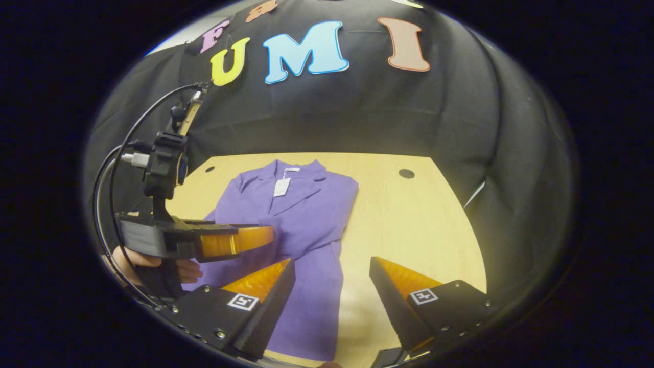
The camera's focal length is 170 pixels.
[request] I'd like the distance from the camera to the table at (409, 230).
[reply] 31.4 cm.
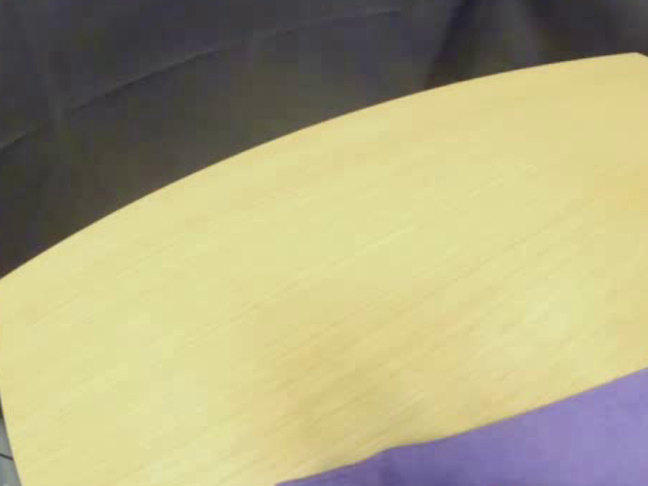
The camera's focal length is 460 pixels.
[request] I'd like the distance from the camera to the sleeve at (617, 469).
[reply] 11.7 cm.
